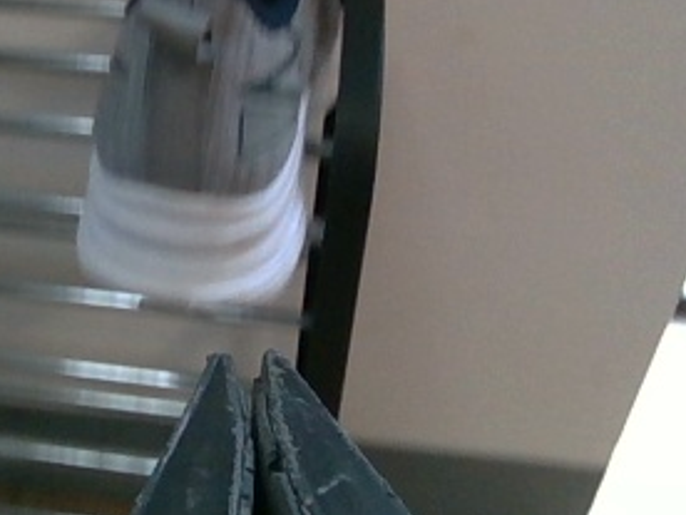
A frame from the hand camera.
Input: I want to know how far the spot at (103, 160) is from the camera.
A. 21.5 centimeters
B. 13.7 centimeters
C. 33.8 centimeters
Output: C
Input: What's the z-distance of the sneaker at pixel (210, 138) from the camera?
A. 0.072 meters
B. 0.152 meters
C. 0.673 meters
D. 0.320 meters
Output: D
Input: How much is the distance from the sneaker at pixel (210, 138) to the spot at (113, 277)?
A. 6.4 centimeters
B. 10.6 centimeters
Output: A
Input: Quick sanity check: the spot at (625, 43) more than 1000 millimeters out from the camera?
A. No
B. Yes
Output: A
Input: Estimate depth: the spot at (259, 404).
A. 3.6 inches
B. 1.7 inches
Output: A
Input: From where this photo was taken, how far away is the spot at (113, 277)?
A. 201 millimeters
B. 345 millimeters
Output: B
